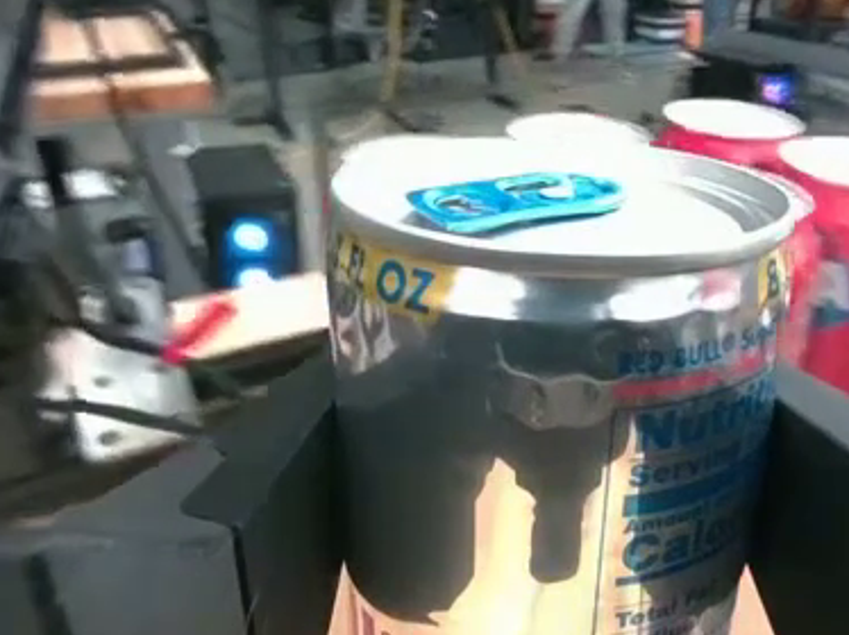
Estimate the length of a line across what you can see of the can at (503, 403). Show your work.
True size: about 4.6 cm
Endpoints: (336, 400), (770, 409)
Size in the image = sqrt((770 - 336)^2 + (409 - 400)^2) = 434 px
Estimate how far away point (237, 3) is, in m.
3.852
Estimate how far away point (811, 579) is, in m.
0.078
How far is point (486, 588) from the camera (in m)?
0.072
